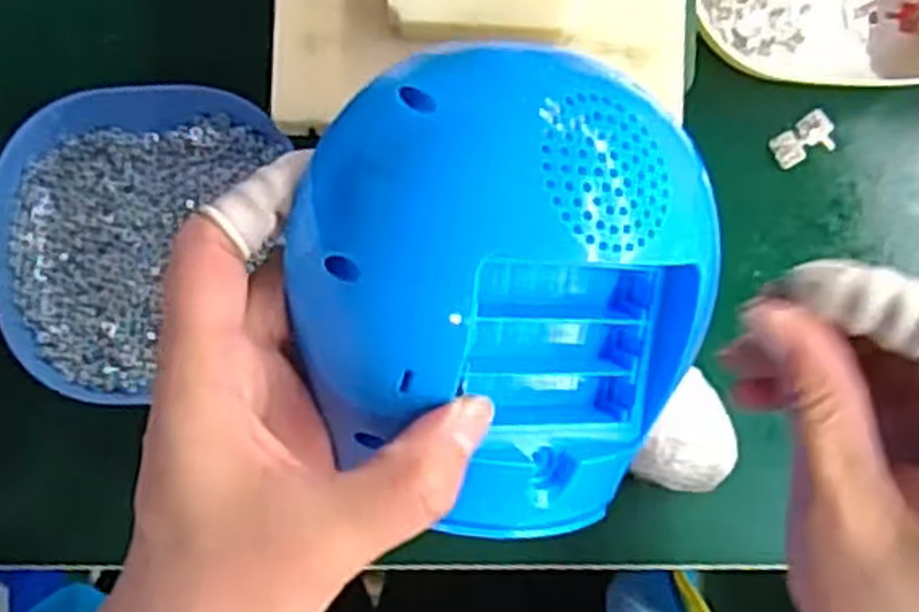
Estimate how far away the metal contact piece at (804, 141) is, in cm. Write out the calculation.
Edge pixels: (769, 152), (834, 125)
Real span ≈ 3.2 cm
Span in pixels = √((834 − 769)² + (152 − 125)²) = 70 px
Focal length ≈ 990 px
Distance = focal length × real span / span in pixels = 990 × 3.2 / 70 = 45.3 cm
